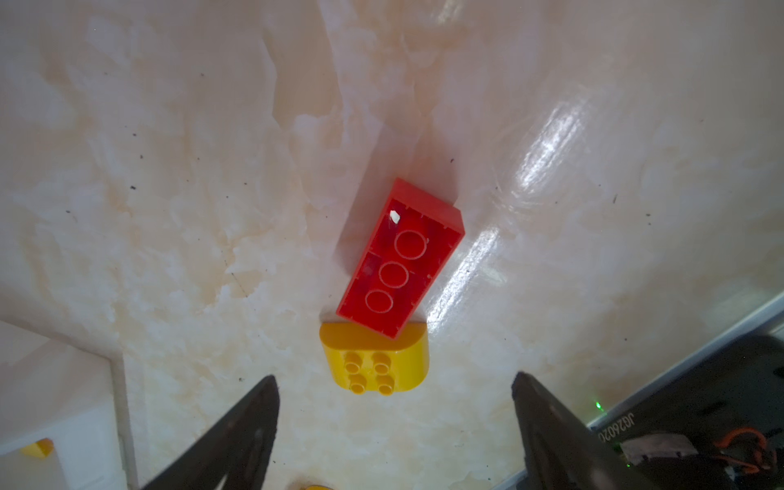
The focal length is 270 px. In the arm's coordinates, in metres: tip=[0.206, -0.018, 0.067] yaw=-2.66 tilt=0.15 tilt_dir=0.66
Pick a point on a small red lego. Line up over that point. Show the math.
Small red lego: pixel (417, 233)
Where the gripper would land: (403, 310)
Offset right in the image ~ 0.005 m
Offset up in the image ~ 0.038 m
Image right, in the arm's axes = (cos(yaw), sin(yaw)) = (cos(-2.66), sin(-2.66)) = (-0.886, -0.463)
Image up, in the arm's axes = (-sin(yaw), cos(yaw)) = (0.463, -0.886)
Move = offset right * image right + offset up * image up = 0.005 * (-0.886, -0.463) + 0.038 * (0.463, -0.886) = (0.013, -0.036) m
New position = tip + move = (0.206, -0.018) + (0.013, -0.036) = (0.219, -0.054) m
Length of the move = sqrt(0.013**2 + (-0.036)**2) = 0.038 m
Lined up already (within 0.02 m)? 0.038 >= 0.02, so no
